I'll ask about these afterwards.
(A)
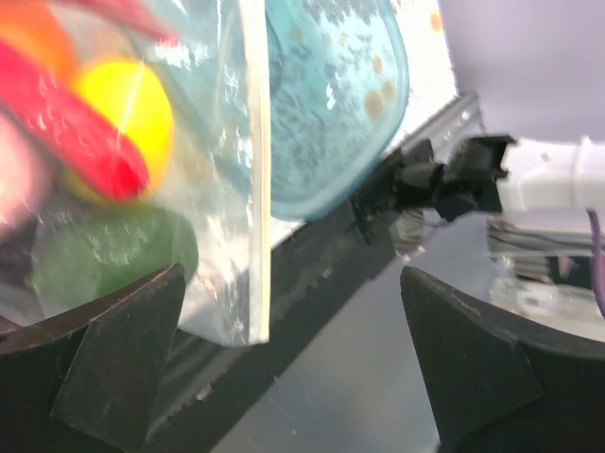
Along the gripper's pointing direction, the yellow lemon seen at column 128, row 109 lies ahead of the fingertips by 8.8 centimeters.
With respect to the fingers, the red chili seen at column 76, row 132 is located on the left.
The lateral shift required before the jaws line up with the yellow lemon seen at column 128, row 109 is 8.6 centimeters to the left.
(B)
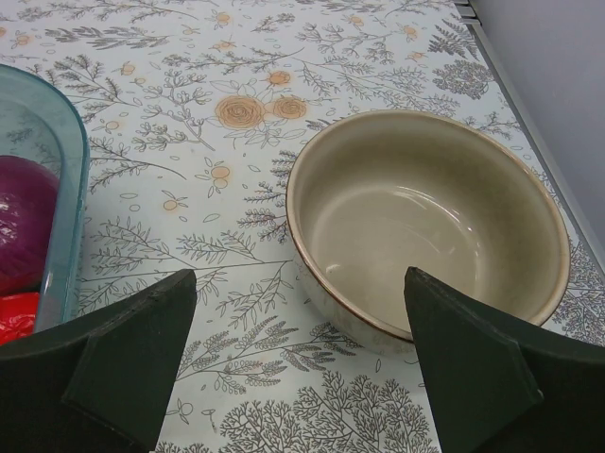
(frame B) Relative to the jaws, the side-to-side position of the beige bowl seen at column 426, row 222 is 7.9 centimeters to the right.
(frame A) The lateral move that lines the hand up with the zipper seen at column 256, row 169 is 2.2 centimeters to the left.
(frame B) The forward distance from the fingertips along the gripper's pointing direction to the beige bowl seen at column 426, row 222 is 7.4 centimeters.
